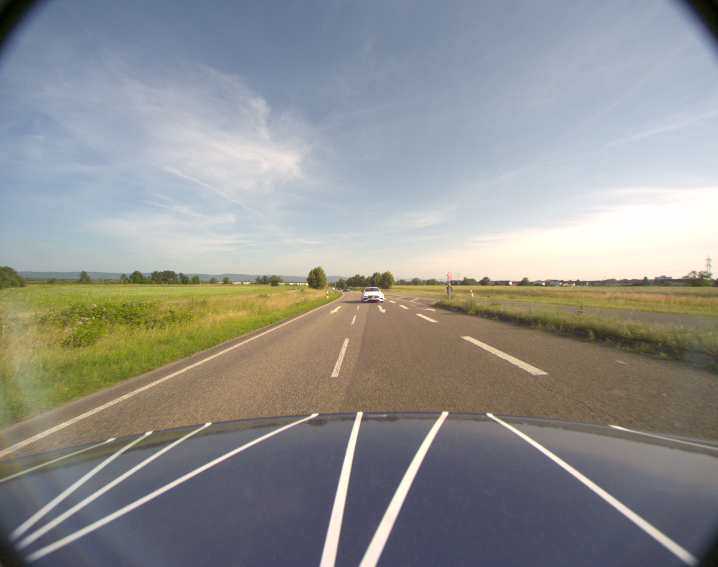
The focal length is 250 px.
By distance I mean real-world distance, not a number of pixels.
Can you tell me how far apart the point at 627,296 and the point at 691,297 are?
6.11 m

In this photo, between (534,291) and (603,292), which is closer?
(603,292)

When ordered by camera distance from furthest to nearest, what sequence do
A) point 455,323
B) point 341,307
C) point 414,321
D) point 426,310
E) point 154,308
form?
point 341,307 → point 426,310 → point 154,308 → point 414,321 → point 455,323

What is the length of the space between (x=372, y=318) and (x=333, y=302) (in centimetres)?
1453

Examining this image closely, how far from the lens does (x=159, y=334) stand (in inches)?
387

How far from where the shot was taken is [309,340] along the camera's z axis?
791 centimetres

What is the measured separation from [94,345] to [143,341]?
1154mm

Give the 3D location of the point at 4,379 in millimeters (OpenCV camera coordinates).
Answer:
(-6807, 1784, 4824)

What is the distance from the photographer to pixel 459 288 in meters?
56.5

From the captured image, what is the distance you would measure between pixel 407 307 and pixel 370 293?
6.58 metres

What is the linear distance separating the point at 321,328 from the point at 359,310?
6.73 m

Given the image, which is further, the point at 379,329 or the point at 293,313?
the point at 293,313

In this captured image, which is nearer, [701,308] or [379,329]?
[379,329]

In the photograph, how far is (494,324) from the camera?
999 cm

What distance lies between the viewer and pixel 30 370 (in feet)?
17.9

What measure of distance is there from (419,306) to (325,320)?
8.60m

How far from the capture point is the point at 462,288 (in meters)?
55.2

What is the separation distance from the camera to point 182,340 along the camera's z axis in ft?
26.5

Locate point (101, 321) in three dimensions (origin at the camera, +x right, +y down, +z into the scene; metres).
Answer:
(-9.69, 1.32, 9.43)

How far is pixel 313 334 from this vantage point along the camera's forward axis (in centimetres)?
903

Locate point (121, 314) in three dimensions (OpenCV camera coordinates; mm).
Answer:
(-10209, 1209, 10789)

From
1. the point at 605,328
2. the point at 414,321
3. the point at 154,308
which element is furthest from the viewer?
the point at 154,308

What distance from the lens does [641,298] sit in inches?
982
